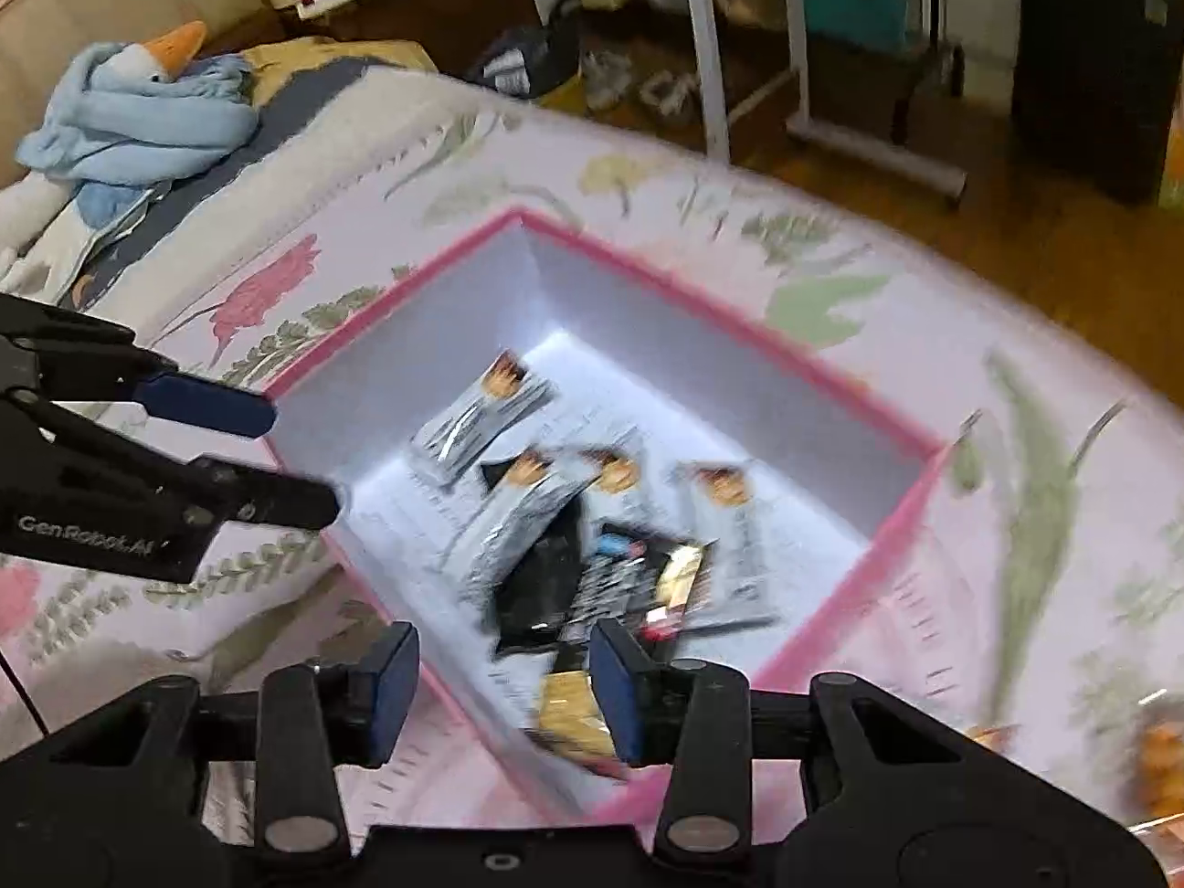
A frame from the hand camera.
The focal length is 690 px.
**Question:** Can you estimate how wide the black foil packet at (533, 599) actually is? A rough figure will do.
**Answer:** Roughly 36 mm.

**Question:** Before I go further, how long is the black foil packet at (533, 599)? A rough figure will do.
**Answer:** Roughly 82 mm.

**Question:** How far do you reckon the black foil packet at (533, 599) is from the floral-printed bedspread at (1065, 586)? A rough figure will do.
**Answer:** Roughly 297 mm.

